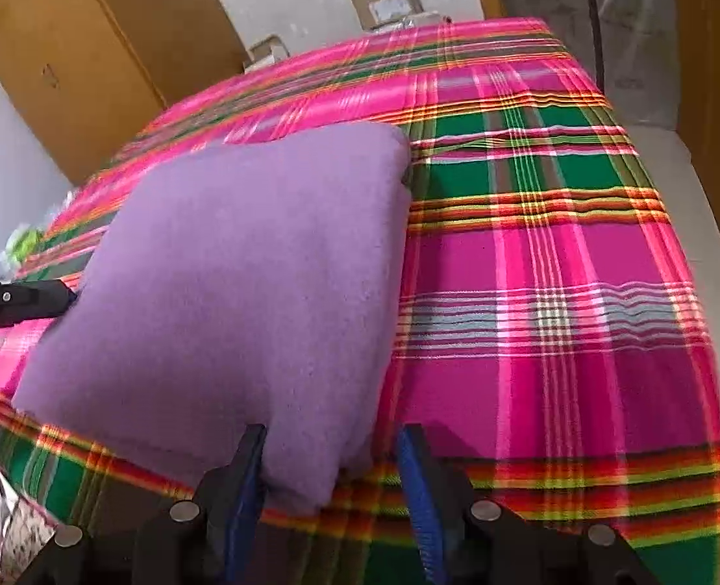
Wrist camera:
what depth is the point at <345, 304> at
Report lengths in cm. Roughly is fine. about 14 centimetres
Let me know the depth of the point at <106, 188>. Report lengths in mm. about 514 millimetres
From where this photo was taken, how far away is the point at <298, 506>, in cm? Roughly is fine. about 11 centimetres
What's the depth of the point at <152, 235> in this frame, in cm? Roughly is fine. about 20 centimetres
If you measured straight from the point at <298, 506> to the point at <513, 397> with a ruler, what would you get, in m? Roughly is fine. about 0.08 metres
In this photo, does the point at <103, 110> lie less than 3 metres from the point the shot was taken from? yep
